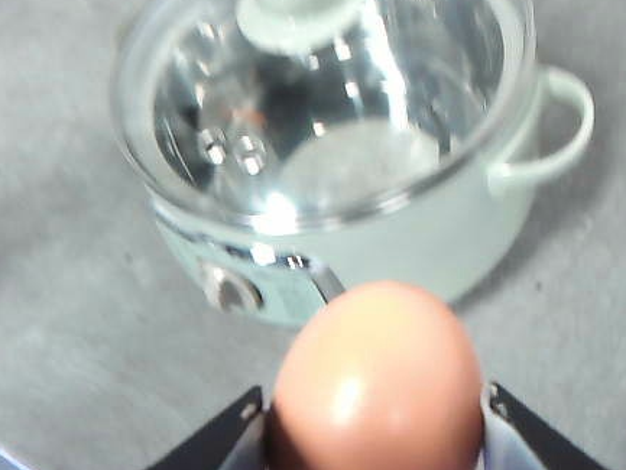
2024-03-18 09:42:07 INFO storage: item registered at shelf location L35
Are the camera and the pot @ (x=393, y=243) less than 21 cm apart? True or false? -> False.
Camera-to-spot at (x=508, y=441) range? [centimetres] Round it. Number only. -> 10
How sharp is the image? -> Rather soft and blurry
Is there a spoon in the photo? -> No, there is no spoon in view.
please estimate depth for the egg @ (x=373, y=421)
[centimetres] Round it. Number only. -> 11
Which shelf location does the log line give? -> L35
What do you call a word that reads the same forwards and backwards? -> A palindrome
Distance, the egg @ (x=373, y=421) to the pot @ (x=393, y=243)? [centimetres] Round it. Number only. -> 22
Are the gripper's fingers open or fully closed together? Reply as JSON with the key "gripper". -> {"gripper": "open"}
